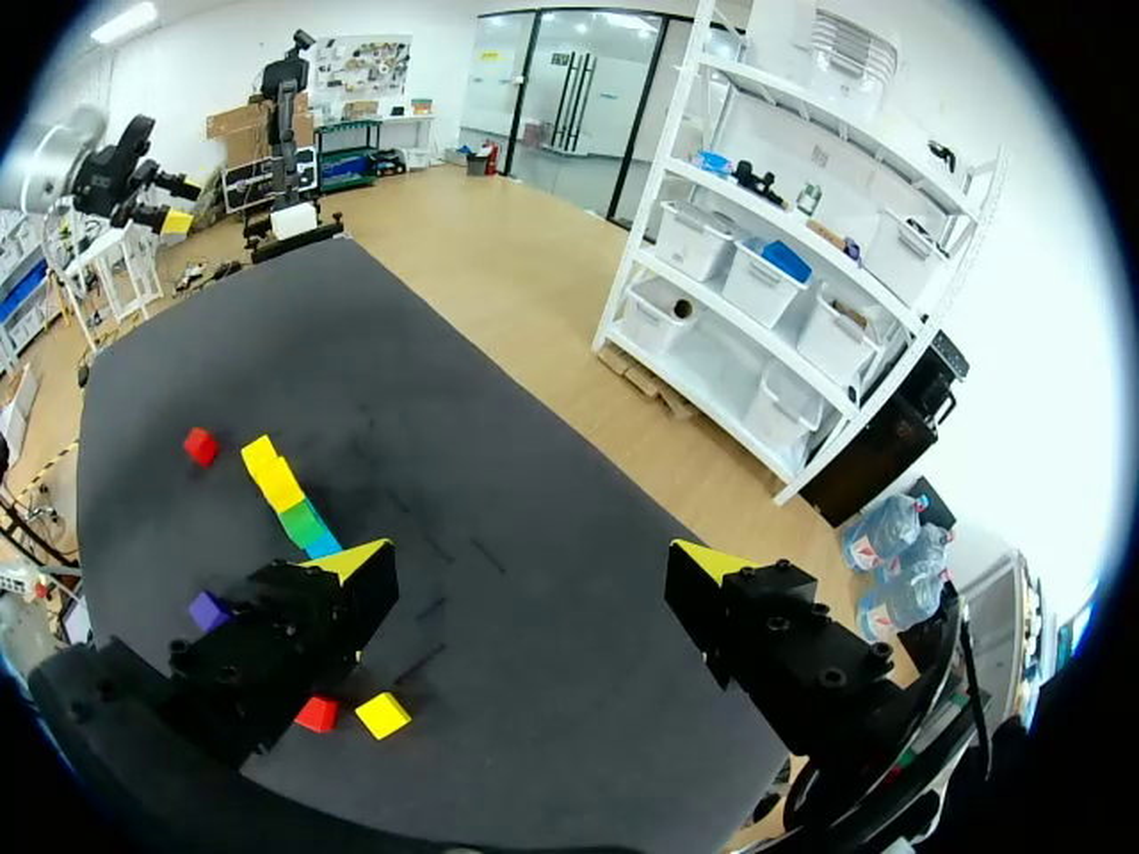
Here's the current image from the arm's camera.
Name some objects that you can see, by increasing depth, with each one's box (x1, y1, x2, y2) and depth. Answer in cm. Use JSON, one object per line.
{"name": "yellow cube", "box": [256, 457, 304, 514], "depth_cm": 24.7}
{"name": "yellow cube", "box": [240, 436, 278, 482], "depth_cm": 25.3}
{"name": "green cube", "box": [278, 498, 327, 550], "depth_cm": 25.6}
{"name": "white storage shelf", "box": [666, 158, 922, 333], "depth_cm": 87.3}
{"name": "white plastic bin", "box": [797, 281, 883, 388], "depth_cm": 97.3}
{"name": "white plastic bin", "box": [723, 238, 808, 327], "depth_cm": 108.6}
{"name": "white storage shelf", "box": [635, 247, 858, 416], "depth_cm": 110.5}
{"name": "white plastic bin", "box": [657, 201, 740, 281], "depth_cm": 117.2}
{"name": "white plastic bin", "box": [742, 361, 824, 448], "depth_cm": 120.4}
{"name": "white plastic bin", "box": [621, 278, 698, 354], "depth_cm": 142.1}
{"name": "white storage shelf", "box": [609, 324, 804, 482], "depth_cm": 149.2}

